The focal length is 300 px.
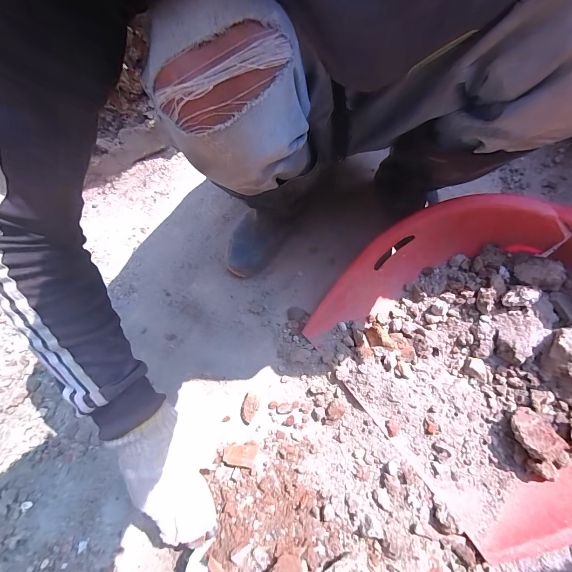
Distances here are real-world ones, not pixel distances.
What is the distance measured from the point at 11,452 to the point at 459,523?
61.5 centimetres

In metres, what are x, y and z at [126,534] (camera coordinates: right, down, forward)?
(-0.218, 0.341, 0.404)

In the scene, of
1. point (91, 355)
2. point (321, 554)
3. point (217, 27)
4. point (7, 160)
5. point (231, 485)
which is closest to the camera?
point (217, 27)

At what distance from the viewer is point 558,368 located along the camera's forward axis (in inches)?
16.27

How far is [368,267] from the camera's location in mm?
501

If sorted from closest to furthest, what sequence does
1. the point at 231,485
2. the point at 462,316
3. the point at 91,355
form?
the point at 91,355
the point at 231,485
the point at 462,316

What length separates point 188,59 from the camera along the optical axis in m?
0.18

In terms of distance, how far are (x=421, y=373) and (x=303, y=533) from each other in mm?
266

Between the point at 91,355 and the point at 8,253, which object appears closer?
the point at 8,253

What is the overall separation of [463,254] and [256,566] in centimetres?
53.8

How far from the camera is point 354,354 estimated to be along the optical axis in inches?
18.40

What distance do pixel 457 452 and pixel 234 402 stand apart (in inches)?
13.10

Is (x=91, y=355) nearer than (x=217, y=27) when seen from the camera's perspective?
No

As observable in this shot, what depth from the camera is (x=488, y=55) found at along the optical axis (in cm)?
23.2

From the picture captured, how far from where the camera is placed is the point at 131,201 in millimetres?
672

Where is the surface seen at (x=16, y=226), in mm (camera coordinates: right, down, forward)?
(-216, -48, 236)

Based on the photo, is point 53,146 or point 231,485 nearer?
point 53,146

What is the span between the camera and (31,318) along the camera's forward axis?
261 mm

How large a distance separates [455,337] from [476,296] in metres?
0.08

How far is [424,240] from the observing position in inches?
19.54

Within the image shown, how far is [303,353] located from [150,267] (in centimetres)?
35.9

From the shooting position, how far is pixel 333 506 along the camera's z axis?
0.38 meters

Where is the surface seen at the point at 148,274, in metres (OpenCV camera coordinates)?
(-0.277, -0.024, 0.595)
